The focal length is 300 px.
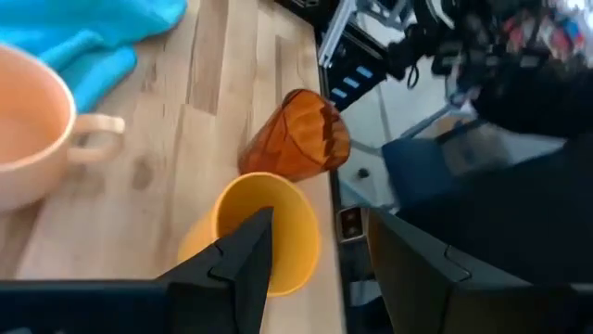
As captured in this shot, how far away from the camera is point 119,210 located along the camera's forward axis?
268 millimetres

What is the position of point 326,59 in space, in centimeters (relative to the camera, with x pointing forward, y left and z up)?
(58.7, -5.5, 21.5)

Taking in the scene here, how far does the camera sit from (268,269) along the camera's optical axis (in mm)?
91

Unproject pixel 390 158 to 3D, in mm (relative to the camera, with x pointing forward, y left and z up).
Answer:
(1309, -401, 51)

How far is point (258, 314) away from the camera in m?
0.083

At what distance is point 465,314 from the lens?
0.052 meters

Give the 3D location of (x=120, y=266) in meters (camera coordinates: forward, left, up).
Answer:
(0.252, 0.150, -0.082)

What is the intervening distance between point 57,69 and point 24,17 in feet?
0.167

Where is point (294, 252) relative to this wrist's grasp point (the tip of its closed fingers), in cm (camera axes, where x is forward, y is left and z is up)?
(13.0, 1.4, -4.7)

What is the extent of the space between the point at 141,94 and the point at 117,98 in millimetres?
26

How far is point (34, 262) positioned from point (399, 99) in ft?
8.264

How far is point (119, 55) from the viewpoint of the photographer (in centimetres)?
31.8

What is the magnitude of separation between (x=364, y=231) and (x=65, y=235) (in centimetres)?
30.7

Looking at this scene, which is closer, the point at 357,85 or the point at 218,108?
the point at 218,108

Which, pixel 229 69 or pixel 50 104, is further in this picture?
pixel 229 69

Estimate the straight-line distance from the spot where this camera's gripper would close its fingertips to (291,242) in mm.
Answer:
142

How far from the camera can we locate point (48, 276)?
0.728 ft

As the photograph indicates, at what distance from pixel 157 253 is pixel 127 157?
0.098 m

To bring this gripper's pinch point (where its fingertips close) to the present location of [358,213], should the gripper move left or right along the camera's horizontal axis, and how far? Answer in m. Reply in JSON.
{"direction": "right", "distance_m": 0.069}

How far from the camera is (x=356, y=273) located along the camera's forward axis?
398 millimetres

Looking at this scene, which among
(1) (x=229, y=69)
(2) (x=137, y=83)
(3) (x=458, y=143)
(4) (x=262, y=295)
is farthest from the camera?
(3) (x=458, y=143)

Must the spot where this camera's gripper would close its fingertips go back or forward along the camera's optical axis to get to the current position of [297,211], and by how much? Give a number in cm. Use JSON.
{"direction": "forward", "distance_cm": 13.3}

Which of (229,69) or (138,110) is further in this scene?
(229,69)

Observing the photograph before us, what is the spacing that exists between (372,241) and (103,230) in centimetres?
24.9

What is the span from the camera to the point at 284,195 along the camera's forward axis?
0.792 ft

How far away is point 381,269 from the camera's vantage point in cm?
9.0

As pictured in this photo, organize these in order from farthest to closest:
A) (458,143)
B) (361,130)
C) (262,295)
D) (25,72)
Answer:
1. (361,130)
2. (458,143)
3. (25,72)
4. (262,295)
